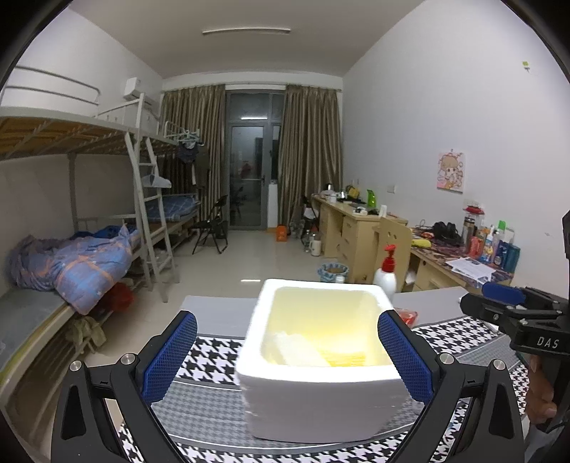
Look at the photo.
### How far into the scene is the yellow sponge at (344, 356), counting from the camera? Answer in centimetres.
It's 25.5 centimetres away.

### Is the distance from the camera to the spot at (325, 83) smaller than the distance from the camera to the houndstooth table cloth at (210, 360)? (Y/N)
N

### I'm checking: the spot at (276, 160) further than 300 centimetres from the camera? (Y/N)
Y

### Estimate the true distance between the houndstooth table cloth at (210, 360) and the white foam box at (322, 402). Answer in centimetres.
roughly 26.2 centimetres

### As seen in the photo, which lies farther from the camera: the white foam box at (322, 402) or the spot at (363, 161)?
I'd go with the spot at (363, 161).

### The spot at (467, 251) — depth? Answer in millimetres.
Roughly 1018 millimetres from the viewpoint.

